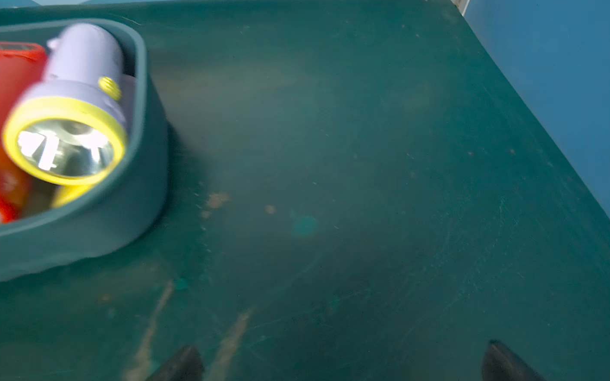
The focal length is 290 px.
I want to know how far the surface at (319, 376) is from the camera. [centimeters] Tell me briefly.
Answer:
The surface at (319, 376) lies at roughly 16.6 centimeters from the camera.
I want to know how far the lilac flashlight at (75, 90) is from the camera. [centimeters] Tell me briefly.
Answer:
The lilac flashlight at (75, 90) lies at roughly 17.0 centimeters from the camera.
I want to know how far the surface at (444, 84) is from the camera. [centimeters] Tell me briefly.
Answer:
The surface at (444, 84) lies at roughly 31.8 centimeters from the camera.
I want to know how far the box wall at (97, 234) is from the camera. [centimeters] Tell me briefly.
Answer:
The box wall at (97, 234) lies at roughly 17.9 centimeters from the camera.
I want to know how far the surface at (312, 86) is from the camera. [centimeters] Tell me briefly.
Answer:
The surface at (312, 86) lies at roughly 31.1 centimeters from the camera.
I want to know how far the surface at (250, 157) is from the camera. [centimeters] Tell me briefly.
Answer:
The surface at (250, 157) lies at roughly 25.7 centimeters from the camera.
